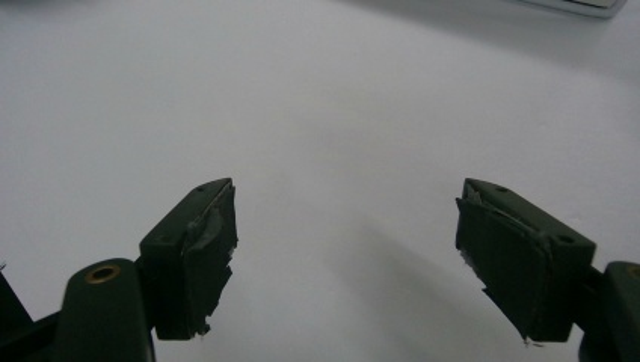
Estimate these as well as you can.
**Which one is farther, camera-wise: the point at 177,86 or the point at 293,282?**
point at 177,86

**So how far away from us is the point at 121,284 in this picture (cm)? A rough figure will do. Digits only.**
6

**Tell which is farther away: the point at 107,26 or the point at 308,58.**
point at 107,26

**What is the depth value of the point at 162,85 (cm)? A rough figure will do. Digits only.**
21

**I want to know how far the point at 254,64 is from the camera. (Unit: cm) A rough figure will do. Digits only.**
21

